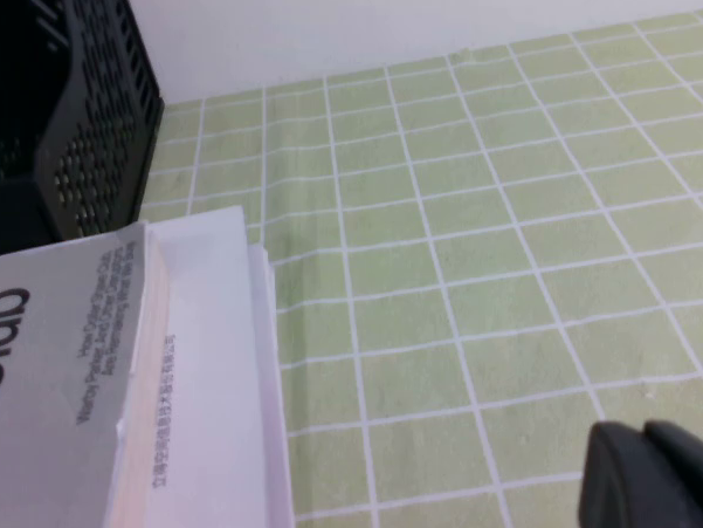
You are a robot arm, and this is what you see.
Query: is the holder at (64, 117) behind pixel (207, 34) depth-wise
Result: no
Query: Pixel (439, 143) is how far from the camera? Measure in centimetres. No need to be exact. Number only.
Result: 47
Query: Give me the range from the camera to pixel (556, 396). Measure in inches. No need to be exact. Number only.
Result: 12
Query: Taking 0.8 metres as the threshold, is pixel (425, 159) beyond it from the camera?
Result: no
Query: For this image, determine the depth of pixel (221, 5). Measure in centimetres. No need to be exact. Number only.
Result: 52
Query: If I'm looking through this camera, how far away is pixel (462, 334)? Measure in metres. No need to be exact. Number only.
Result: 0.34
